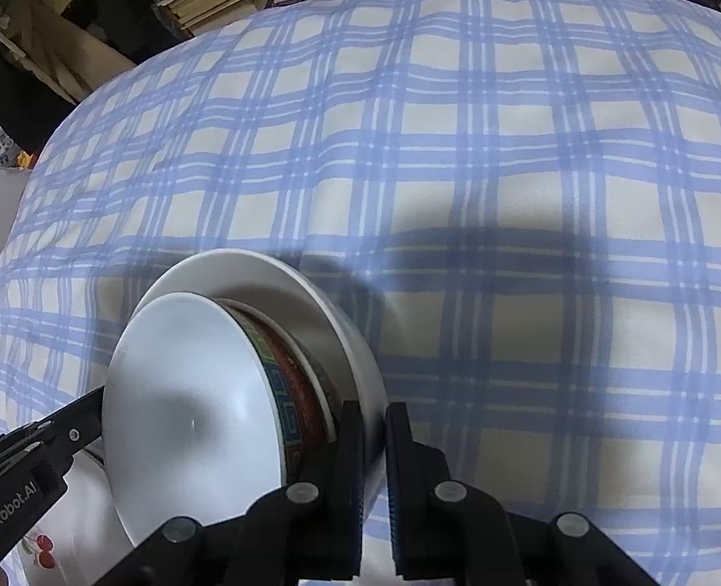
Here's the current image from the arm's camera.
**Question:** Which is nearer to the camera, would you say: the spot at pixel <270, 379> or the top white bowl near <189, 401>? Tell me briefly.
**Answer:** The spot at pixel <270, 379> is nearer the lens.

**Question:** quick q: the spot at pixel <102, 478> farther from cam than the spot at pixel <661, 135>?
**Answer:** Yes.

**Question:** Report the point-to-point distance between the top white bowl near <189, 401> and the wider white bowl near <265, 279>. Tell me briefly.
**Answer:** Best guess: 6.7 centimeters.

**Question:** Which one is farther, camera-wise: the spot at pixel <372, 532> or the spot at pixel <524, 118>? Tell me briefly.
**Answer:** The spot at pixel <524, 118> is the farther one.

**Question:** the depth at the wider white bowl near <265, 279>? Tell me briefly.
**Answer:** Depth: 14.5 centimeters.

